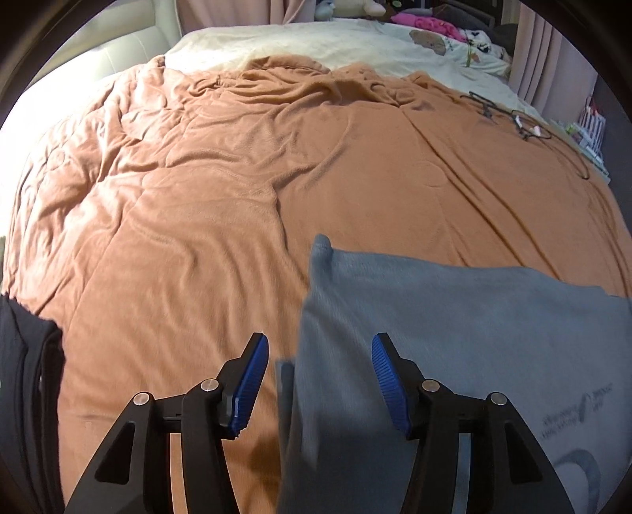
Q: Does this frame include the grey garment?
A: Yes
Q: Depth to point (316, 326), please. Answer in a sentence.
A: Point (316, 326) sits 15.5cm from the camera.
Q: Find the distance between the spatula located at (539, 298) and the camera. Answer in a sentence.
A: The camera can't see the spatula from here.
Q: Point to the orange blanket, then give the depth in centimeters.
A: (237, 190), 24.5cm
